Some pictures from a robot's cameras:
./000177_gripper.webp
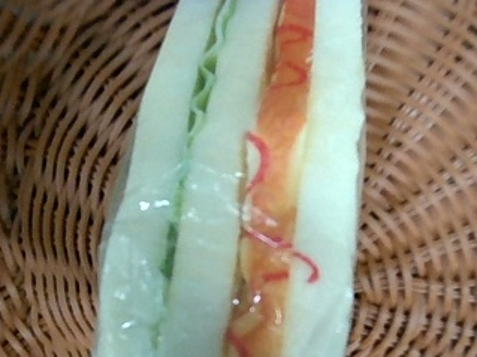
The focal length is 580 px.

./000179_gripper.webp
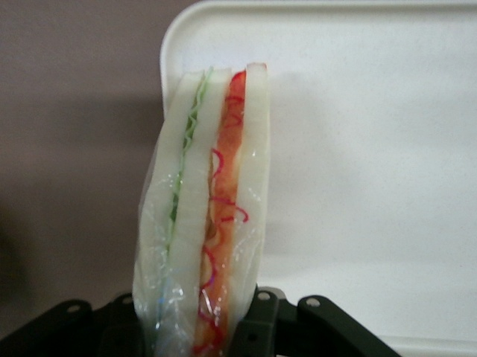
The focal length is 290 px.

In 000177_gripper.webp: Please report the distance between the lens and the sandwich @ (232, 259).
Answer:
11.0 cm.
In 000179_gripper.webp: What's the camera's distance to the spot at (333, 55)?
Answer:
17.5 cm.
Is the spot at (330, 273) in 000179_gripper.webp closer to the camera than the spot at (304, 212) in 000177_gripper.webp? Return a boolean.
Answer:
False
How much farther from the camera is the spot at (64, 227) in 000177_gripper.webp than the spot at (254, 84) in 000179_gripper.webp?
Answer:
7.3 cm.
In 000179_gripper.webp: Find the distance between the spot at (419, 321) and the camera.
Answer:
23.8 cm.
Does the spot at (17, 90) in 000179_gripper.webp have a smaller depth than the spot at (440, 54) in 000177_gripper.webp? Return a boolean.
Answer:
False
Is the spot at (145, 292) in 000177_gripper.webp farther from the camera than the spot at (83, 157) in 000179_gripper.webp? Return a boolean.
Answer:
False
